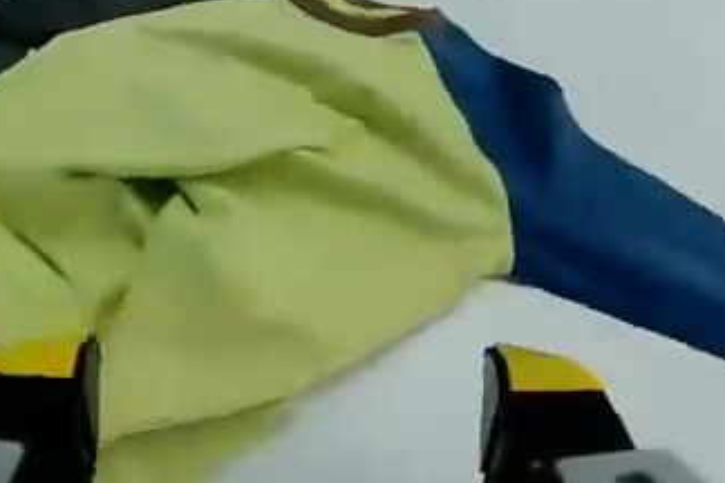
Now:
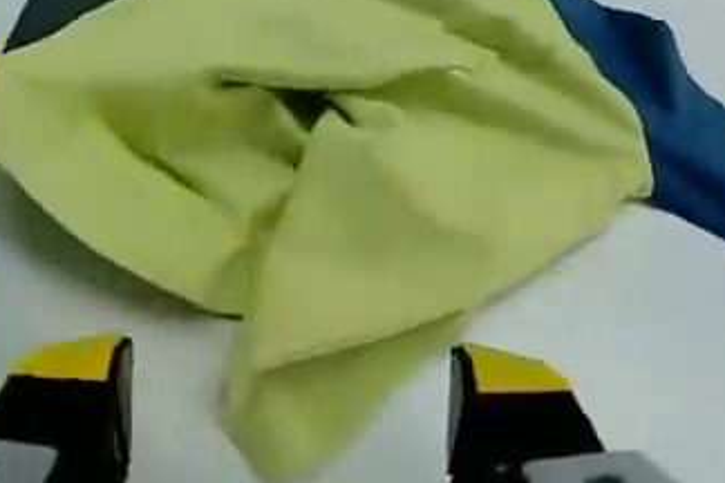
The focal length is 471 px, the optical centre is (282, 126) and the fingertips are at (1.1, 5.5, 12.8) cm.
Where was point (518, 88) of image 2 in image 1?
[374, 163]
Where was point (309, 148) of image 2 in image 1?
[149, 239]
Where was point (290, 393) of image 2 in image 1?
[138, 458]
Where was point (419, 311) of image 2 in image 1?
[243, 396]
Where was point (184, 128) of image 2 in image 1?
[50, 212]
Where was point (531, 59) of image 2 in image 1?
[395, 129]
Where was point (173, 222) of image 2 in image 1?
[33, 307]
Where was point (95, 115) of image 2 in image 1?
out of view
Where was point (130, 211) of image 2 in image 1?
out of view
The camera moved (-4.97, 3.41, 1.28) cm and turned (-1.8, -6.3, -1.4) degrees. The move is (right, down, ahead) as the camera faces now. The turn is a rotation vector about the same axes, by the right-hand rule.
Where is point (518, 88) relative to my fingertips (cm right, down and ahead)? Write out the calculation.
Same point in image 1: (374, 163)
Lens distortion: too large to triangulate
Depth by eye: about 22.8 cm
Right of the camera: about 12.5 cm
Down from the camera: about -2.0 cm
From the fingertips = (right, down, depth) - fingertips = (12.5, -2.0, 22.8) - (1.1, 5.5, 12.8) = (11.4, -7.5, 10.0) cm
Is that point where the fingertips would close? no
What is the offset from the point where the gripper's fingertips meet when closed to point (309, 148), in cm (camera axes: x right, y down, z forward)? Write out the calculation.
Same point in image 1: (149, 239)
Lens distortion: small
Corrected for the turn = (149, 239) rotated by (1.8, 6.3, 1.4) degrees = (202, 218)
Disparity in x = 202 - 309 = -107 px
Pixels from centre = 202 - 282 = -80 px
Depth = (focal length * move right - pixels from centre * move ahead) / disparity = (471 * (-4.97) - (-80) * 1.28) / (-107) = (-2340.87 - (-102.4)) / (-107) = -2238.47 / (-107) = 20.9 cm
Right of the camera = (x - centre x) * depth / focal length = (309 - 282) * 20.9 / 471 = 1.2 cm
Down from the camera = (y - centre y) * depth / focal length = (148 - 126) * 20.9 / 471 = 1.0 cm
From the fingertips = (right, down, depth) - fingertips = (1.2, 1.0, 20.9) - (1.1, 5.5, 12.8) = (0.1, -4.5, 8.1) cm
Is that point where the fingertips would close? no
